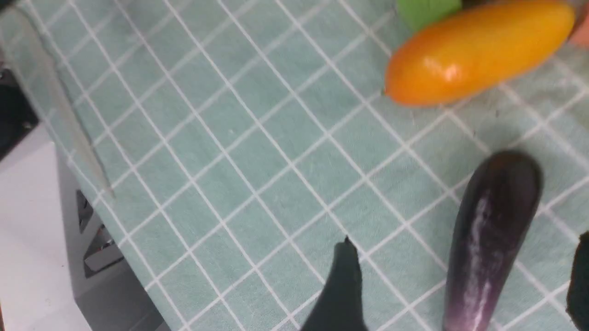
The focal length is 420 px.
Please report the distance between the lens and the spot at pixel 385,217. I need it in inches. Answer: From the viewpoint of this photo, the spot at pixel 385,217 is 13.2 in away.
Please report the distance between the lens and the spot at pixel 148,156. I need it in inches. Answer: From the viewpoint of this photo, the spot at pixel 148,156 is 16.2 in away.
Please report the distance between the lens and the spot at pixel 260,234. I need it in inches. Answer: From the viewpoint of this photo, the spot at pixel 260,234 is 14.4 in away.
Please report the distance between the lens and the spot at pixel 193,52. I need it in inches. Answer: From the viewpoint of this photo, the spot at pixel 193,52 is 16.5 in away.
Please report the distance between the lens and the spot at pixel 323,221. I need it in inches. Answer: From the viewpoint of this photo, the spot at pixel 323,221 is 13.8 in away.
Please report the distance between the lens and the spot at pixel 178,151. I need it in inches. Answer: From the viewpoint of this photo, the spot at pixel 178,151 is 15.8 in away.
